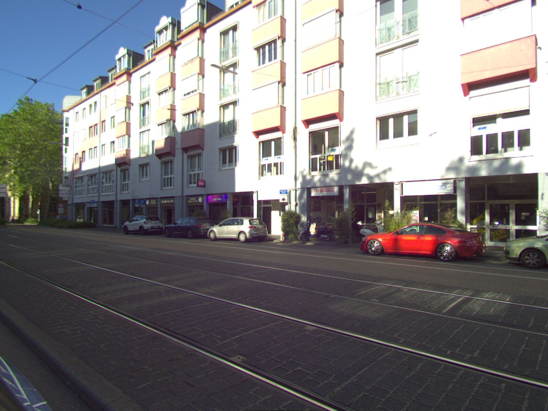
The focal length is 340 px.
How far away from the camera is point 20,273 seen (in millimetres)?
10785

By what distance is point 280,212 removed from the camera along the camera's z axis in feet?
82.4

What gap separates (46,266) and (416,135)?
18.4 m

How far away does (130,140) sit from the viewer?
116 feet

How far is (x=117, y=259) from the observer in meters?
14.9

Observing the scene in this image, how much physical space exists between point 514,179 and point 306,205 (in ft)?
33.3

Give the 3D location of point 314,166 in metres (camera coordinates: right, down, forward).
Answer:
(2.36, -2.21, 19.70)

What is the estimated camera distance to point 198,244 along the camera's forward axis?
2274 cm

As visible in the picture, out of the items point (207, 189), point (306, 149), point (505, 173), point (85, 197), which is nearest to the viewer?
point (505, 173)

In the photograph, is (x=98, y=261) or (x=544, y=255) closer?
(x=544, y=255)

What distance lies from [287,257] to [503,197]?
1514 cm

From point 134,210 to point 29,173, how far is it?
2962 cm

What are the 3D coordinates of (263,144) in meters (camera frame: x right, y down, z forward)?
(-0.66, -3.87, 22.34)

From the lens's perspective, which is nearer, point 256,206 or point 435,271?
point 435,271

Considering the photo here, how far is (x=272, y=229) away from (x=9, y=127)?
4538cm

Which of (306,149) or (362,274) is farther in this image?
(306,149)

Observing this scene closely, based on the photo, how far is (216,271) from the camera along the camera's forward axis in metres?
11.0

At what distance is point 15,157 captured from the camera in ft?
156

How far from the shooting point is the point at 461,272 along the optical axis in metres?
11.9

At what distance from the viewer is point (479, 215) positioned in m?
19.4

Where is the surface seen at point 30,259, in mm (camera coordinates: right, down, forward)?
(-10339, 2228, 14860)

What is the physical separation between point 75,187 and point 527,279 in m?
49.5

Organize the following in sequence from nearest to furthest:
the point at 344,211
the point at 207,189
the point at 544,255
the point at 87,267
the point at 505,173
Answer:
the point at 544,255 → the point at 87,267 → the point at 505,173 → the point at 344,211 → the point at 207,189
